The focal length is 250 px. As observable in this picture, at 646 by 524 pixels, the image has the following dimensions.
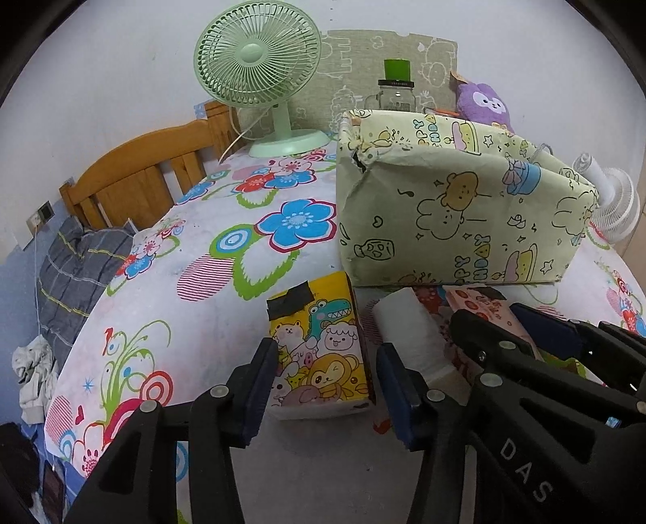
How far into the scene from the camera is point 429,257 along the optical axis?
141 mm

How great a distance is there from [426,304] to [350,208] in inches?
3.27

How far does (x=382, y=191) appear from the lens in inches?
4.35

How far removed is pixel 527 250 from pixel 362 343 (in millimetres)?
133

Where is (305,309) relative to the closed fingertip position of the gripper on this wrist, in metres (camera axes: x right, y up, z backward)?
(-0.010, 0.020, 0.000)

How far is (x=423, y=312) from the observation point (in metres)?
0.132

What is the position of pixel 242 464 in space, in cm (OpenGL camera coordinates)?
(-4.2, -9.3, -9.5)

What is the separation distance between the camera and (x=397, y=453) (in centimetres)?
9.5

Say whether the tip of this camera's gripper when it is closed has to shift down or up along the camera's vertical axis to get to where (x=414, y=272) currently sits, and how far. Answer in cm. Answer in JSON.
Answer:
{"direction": "up", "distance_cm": 4.1}

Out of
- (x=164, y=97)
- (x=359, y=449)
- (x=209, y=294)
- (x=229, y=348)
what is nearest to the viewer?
(x=359, y=449)

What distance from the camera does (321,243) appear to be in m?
0.213

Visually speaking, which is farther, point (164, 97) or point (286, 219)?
point (164, 97)

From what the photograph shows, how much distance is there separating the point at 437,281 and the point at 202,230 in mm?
241

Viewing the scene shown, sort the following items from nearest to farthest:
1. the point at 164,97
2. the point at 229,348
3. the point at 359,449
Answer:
the point at 359,449 < the point at 229,348 < the point at 164,97

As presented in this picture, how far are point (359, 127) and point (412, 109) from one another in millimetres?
282

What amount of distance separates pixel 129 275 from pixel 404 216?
0.277m

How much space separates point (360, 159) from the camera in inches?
3.91

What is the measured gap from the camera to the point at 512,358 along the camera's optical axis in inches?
2.54

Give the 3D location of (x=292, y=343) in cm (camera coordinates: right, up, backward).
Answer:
(-1.6, -3.0, -11.8)

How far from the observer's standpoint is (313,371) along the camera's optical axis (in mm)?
106

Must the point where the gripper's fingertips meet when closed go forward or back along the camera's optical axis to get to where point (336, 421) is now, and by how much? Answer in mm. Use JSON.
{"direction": "back", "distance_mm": 19}

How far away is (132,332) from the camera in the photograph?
0.159 m

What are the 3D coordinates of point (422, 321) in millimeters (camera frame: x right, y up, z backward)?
(53, -22, -128)

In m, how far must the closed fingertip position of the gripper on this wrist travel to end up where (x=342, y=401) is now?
0.040

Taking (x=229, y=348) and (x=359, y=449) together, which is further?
(x=229, y=348)

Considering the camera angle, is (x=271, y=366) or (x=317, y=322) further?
(x=317, y=322)

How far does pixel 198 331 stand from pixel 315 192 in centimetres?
20.9
